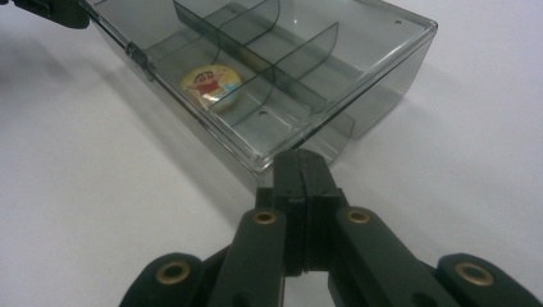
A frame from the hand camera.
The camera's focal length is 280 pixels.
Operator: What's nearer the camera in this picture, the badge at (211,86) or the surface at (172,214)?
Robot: the surface at (172,214)
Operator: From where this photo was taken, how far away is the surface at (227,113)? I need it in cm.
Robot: 18.1cm
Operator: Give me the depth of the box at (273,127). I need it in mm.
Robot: 174mm
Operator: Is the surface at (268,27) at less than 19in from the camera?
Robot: yes
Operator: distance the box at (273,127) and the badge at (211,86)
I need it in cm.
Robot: 5.2cm
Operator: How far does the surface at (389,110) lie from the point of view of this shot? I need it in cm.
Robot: 17.6cm
